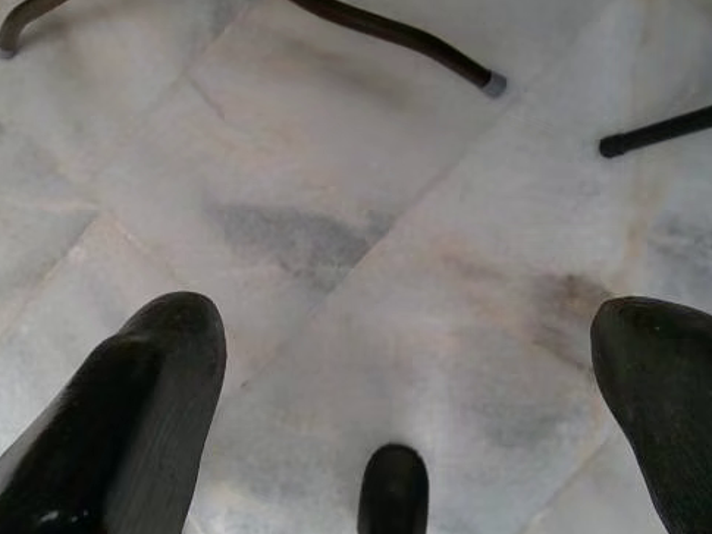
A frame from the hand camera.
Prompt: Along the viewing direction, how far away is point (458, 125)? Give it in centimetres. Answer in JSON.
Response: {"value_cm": 70.2}

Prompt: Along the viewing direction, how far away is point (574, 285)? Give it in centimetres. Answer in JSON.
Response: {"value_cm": 66.8}

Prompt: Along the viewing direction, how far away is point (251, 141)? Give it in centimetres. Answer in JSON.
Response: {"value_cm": 71.1}

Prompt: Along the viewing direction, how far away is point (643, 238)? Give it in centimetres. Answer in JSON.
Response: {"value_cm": 67.3}

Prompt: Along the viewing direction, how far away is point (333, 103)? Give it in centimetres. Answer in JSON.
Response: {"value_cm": 71.3}

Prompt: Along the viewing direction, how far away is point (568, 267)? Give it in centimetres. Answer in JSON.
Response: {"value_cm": 67.1}

